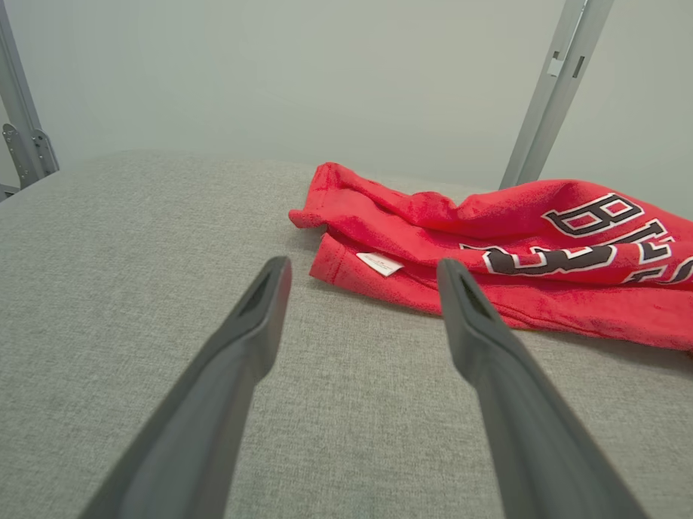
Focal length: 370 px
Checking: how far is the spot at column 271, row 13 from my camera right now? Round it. Maybe 60 cm.
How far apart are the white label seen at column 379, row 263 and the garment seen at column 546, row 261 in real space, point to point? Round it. About 11 cm, straight-line.
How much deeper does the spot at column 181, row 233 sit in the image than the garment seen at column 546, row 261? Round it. 6 cm more distance.
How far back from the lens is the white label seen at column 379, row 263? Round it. The depth is 25 cm.
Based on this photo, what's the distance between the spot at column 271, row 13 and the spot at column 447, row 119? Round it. Around 36 cm.
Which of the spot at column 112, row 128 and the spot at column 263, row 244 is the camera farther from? The spot at column 112, row 128, I'd say.
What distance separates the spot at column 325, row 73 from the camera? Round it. It's 65 cm away.
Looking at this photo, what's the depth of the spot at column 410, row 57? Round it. About 62 cm.
